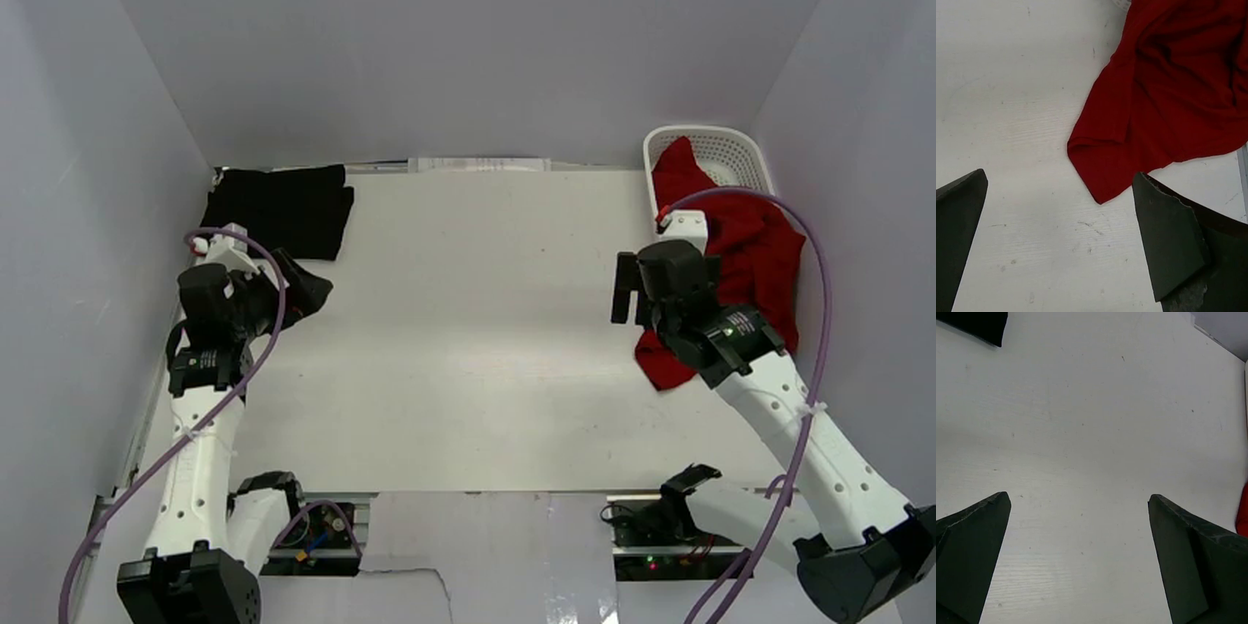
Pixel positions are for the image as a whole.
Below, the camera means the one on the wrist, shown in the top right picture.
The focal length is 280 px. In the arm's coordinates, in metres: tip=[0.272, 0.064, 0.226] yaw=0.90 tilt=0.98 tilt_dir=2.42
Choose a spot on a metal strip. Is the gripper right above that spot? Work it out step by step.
Metal strip: at (1247, 179)
Going straight down, the gripper lands at: (1053, 174)
Gap right in the picture ≈ 0.283 m
Gap up in the picture ≈ -0.004 m
Picture right, in the arm's axes = (cos(yaw), sin(yaw)) = (cos(0.90), sin(0.90)) = (0.622, 0.783)
Picture up, in the arm's axes = (-sin(yaw), cos(yaw)) = (-0.783, 0.622)
Move = gap right × picture right + gap up × picture up = 0.283 × (0.622, 0.783) + (-0.004) × (-0.783, 0.622) = (0.179, 0.219) m
New position = tip + move = (0.272, 0.064) + (0.179, 0.219) = (0.451, 0.283) m
Distance to move = √(0.179² + 0.219²) = 0.283 m
Lined up (within 0.02 m)? 0.283 ≥ 0.02, so no
